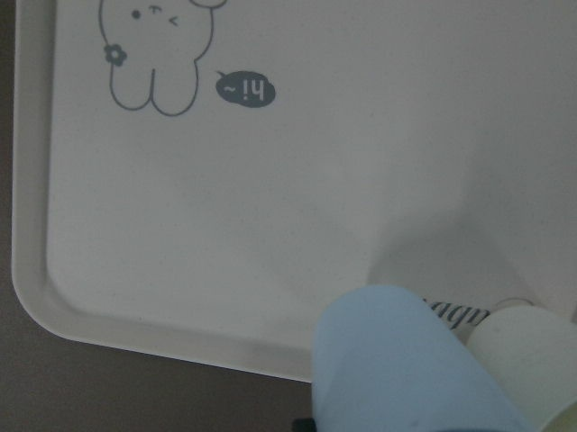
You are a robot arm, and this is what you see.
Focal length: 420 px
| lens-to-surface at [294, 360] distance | 23.2 centimetres |
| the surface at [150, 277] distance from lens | 22.3 centimetres |
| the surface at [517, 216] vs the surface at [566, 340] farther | The surface at [517, 216] |
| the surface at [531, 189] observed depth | 20.7 centimetres |
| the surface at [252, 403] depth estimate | 24.1 centimetres |
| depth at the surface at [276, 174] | 20.9 centimetres |
